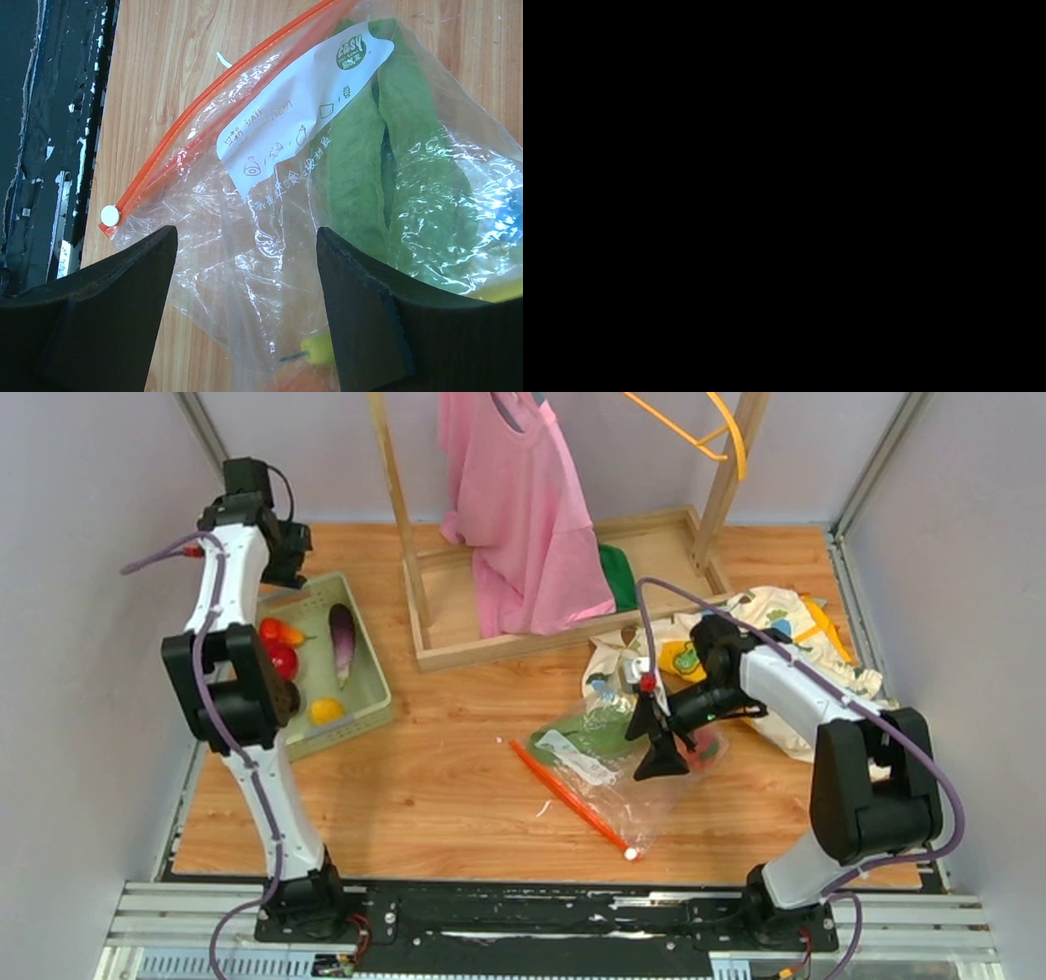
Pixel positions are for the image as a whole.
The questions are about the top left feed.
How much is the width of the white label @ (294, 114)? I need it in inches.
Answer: 1.6
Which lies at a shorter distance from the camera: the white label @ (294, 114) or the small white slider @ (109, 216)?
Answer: white label
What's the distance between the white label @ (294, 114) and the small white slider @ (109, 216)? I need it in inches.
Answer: 6.1
